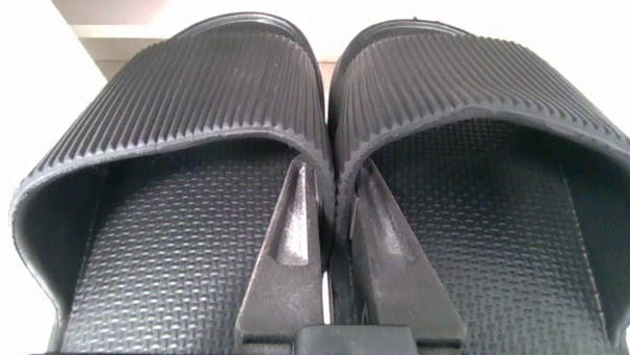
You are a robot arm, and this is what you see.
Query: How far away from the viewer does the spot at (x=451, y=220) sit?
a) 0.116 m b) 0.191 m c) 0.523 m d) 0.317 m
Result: a) 0.116 m
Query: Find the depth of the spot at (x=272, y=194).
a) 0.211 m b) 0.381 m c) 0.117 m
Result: c) 0.117 m
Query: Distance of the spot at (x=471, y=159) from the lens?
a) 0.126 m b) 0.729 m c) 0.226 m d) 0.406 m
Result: a) 0.126 m
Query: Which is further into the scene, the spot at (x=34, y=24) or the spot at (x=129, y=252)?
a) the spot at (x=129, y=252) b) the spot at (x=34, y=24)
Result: b) the spot at (x=34, y=24)
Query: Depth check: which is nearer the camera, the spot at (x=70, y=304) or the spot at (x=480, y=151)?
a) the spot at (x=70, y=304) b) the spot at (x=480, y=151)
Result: a) the spot at (x=70, y=304)
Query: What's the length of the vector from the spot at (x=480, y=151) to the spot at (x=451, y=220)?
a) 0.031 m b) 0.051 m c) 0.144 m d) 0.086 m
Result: a) 0.031 m
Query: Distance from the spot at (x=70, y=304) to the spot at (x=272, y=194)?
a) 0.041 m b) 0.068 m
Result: b) 0.068 m
